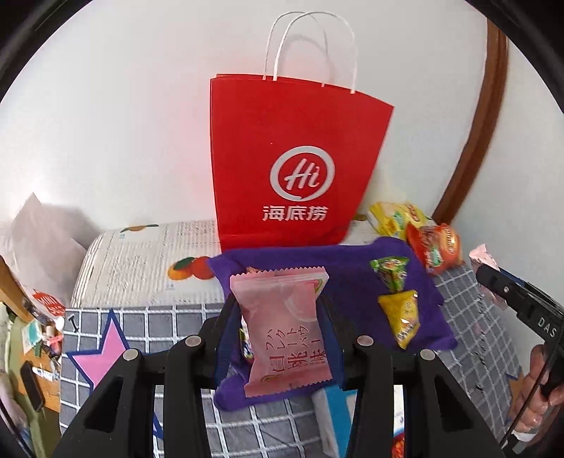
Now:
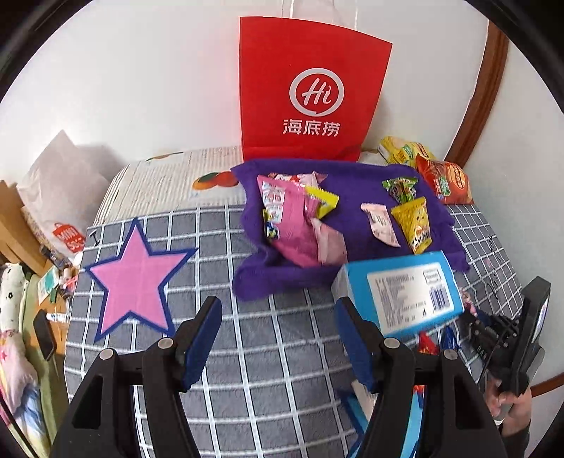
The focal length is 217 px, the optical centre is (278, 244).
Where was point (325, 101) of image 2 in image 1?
[312, 184]
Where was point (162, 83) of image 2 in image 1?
[132, 148]
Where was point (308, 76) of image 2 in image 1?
[292, 156]
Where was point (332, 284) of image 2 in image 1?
[312, 395]
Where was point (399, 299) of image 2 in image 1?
hidden
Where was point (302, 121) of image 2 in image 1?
[285, 206]
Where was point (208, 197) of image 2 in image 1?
[184, 291]
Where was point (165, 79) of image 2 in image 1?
[135, 144]
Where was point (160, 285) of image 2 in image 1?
hidden
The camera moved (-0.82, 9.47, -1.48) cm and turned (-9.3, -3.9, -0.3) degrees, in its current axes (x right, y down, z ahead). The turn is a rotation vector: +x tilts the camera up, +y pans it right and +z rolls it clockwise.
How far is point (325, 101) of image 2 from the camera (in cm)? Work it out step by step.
Match in image 1: (312, 184)
Lens distortion: too large to triangulate
Depth by eye: about 27.2 cm
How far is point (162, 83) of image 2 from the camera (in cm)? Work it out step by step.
Match in image 1: (132, 148)
Lens distortion: too large to triangulate
Depth by eye: about 27.5 cm
